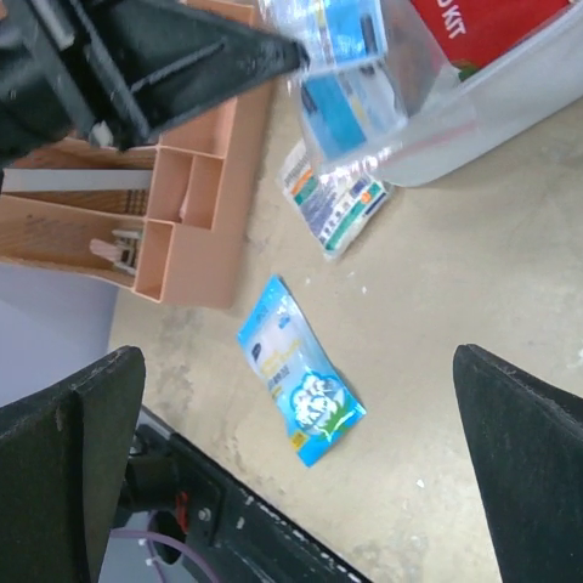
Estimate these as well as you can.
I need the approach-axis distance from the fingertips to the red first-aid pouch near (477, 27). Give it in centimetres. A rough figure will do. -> 31 cm.
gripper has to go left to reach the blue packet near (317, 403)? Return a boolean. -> False
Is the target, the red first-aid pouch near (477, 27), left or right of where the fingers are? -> Right.
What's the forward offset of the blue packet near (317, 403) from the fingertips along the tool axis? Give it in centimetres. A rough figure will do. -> 14 cm.
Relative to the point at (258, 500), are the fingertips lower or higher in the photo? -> Higher.
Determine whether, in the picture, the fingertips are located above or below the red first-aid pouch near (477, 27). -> Below.
